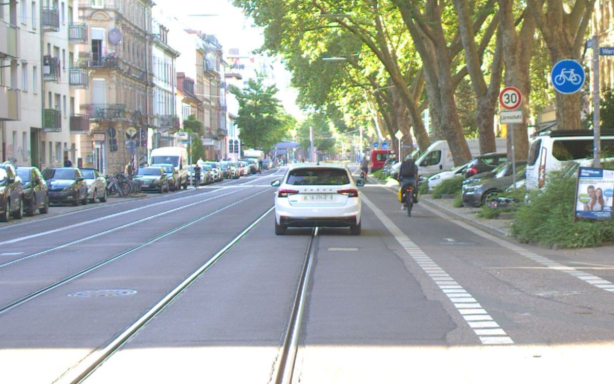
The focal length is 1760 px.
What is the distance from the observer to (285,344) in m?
14.3

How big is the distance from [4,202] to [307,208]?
57.5 feet

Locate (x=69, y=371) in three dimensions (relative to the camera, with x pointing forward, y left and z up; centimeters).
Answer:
(1271, 171, -129)

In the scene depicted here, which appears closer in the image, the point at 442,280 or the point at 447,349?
the point at 447,349

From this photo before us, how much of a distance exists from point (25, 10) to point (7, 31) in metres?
5.32

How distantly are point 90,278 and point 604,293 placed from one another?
701cm

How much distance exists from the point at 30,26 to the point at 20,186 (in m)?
31.4

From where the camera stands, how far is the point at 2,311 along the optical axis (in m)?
17.9

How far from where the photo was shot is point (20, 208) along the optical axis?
162 feet

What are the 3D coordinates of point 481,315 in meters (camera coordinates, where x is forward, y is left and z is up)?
(16.88, -1.67, -1.17)

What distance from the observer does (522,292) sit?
19.8 metres

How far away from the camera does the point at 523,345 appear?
46.7ft

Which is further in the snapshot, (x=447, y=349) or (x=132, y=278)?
(x=132, y=278)

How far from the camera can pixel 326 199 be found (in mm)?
33535

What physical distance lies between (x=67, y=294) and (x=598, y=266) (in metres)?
8.29

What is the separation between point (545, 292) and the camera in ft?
64.2

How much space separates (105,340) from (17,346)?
93 cm

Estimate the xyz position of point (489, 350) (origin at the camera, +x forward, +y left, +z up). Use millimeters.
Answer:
(13900, -1442, -1247)

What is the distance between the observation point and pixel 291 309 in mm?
17596

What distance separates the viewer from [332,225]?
3400 centimetres
